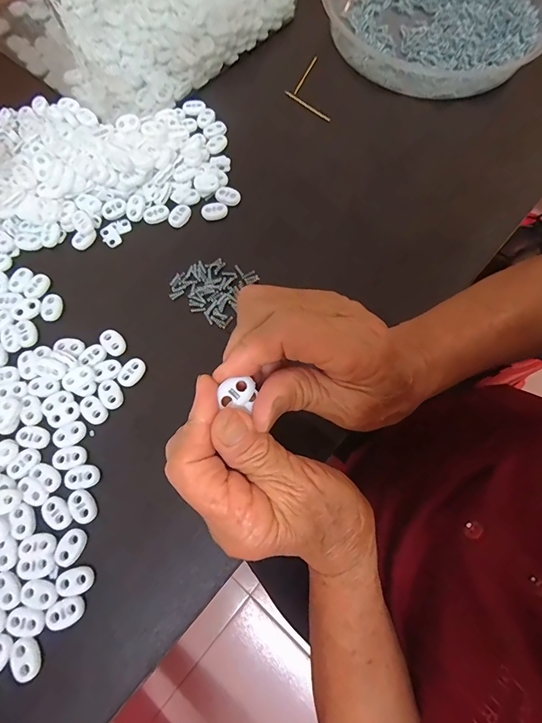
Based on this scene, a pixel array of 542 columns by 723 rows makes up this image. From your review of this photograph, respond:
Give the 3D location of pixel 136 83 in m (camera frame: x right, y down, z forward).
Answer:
(-0.131, -0.270, 0.377)

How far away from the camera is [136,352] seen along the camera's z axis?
0.978 feet

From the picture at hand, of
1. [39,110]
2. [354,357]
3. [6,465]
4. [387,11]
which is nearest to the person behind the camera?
[354,357]

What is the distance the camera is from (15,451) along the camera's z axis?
0.873ft

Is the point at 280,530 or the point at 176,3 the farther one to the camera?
the point at 176,3

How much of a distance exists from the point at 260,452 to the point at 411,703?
0.618 feet

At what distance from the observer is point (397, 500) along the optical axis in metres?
0.331

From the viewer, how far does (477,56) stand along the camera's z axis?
39.4 cm

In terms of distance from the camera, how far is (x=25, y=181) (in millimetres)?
322

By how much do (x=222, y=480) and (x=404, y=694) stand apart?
18.5 cm

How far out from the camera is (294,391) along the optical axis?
0.608 feet

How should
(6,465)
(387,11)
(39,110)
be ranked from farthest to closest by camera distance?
(387,11)
(39,110)
(6,465)

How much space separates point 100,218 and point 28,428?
0.600 feet

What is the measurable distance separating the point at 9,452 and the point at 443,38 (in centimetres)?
55.2

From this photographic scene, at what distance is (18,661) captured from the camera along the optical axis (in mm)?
227

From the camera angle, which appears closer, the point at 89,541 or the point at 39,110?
the point at 89,541

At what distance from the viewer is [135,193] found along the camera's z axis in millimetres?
340

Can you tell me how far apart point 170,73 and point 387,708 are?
0.531 meters

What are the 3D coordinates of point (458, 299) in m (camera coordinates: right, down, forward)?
(0.130, -0.043, 0.268)

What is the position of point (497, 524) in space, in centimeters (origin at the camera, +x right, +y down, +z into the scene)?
(13.7, 9.9, 23.4)

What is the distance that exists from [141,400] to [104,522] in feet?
0.278

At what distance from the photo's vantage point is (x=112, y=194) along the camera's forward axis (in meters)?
0.336

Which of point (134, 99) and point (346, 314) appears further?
point (134, 99)
